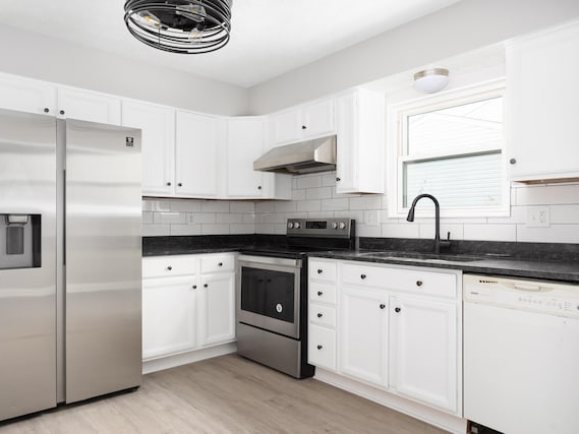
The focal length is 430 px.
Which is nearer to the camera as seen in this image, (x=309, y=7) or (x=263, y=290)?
(x=309, y=7)

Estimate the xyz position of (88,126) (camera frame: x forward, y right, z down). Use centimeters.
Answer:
(274, -129, -58)

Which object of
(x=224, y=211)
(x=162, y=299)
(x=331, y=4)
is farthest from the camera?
(x=224, y=211)

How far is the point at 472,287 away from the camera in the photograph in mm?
2217

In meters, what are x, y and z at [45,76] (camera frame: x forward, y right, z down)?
(3.20, -1.83, -1.05)

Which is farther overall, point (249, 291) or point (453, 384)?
point (249, 291)

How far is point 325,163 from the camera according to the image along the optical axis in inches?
132

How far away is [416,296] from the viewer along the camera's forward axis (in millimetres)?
2465

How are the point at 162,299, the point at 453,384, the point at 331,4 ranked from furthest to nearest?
the point at 162,299, the point at 331,4, the point at 453,384

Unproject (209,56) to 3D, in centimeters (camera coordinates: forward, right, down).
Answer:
(364, -69, -137)

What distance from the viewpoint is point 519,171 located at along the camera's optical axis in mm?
2335

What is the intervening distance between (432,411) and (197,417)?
1.38m

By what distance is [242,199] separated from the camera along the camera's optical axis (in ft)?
13.4

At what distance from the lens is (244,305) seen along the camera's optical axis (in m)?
3.65

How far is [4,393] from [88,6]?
2430mm

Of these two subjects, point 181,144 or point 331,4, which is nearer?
point 331,4

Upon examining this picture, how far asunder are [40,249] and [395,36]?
9.03 ft

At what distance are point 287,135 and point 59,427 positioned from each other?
2.70 meters

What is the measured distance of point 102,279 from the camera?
9.08 ft

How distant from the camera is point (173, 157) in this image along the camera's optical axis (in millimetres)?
3683

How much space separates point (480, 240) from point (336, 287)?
3.27 ft

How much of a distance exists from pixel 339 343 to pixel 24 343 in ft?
6.37

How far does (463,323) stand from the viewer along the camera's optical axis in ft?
7.42
